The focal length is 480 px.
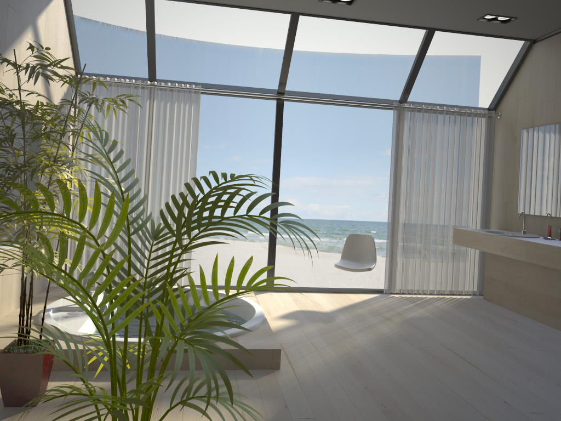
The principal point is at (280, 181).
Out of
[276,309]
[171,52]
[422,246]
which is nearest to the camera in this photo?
[276,309]

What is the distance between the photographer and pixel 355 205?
50.9 ft

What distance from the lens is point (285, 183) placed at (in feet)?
51.0

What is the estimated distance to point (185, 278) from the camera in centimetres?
494

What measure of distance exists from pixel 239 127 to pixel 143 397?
14.3 m

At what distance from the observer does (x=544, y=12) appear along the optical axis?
421cm

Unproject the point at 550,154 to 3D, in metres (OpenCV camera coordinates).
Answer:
(2.56, -0.26, 4.61)

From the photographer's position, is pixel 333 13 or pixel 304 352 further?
pixel 333 13

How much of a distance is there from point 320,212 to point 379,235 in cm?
200

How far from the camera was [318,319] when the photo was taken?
4.15 meters

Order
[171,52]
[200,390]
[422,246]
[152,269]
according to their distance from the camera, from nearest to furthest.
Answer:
1. [200,390]
2. [152,269]
3. [422,246]
4. [171,52]

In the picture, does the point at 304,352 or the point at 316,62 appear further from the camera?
the point at 316,62

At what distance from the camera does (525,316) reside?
467 centimetres

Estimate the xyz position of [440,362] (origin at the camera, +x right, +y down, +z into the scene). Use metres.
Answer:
(1.07, 1.21, 3.26)

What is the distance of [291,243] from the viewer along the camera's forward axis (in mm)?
15543

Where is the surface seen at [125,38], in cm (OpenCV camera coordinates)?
(-453, -418, 1420)

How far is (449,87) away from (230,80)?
22.6ft

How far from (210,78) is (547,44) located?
38.2ft

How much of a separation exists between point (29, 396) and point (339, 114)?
14.0 meters

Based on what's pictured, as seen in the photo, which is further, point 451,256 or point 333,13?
point 451,256

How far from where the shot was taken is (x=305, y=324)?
3990 millimetres

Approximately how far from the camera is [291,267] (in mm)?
15528

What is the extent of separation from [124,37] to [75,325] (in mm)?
12553
